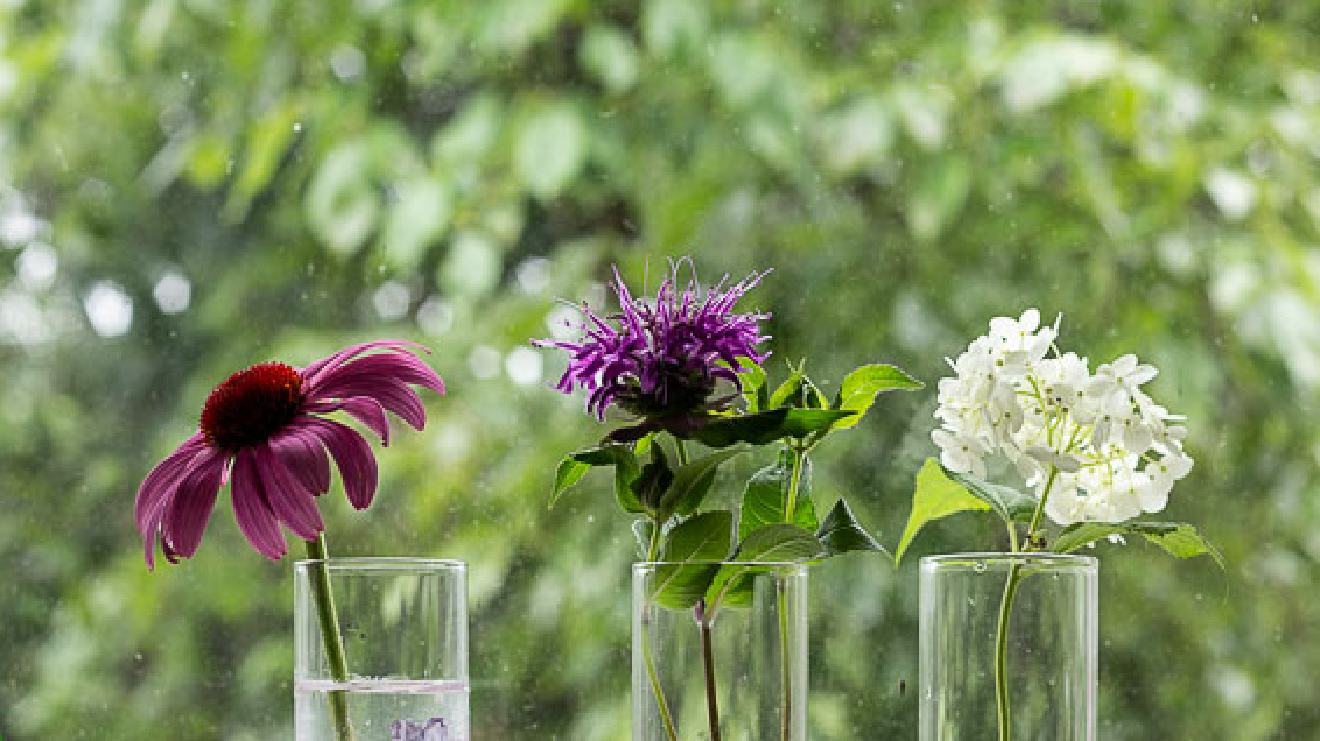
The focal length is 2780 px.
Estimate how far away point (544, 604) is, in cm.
100.0
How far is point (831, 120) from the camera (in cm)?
100.6
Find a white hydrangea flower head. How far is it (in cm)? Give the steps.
Pixel: (1059, 425)
Endpoints: (952, 369), (1178, 478)
Apparent size = sqrt((1178 - 952)^2 + (478 - 369)^2) = 251 px
True size: about 7.8 cm
Depth = focal length * true size / apparent size = 2780 * 7.8 / 251 = 86.4 cm
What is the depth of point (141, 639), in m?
1.010
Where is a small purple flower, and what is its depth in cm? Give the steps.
Pixel: (663, 353)
Endpoints: (560, 390), (763, 315)
Apparent size = sqrt((763 - 560)^2 + (390 - 315)^2) = 216 px
True size: about 6.6 cm
Depth = focal length * true size / apparent size = 2780 * 6.6 / 216 = 84.9 cm
